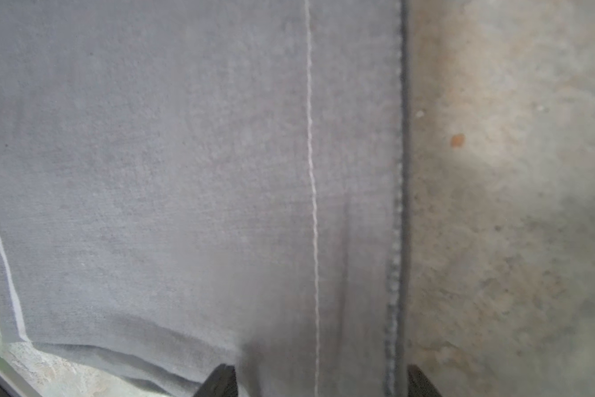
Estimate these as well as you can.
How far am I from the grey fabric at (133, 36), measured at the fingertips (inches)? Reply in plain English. From the fingertips, the distance to the grey fabric at (133, 36) comes to 4.6 in.
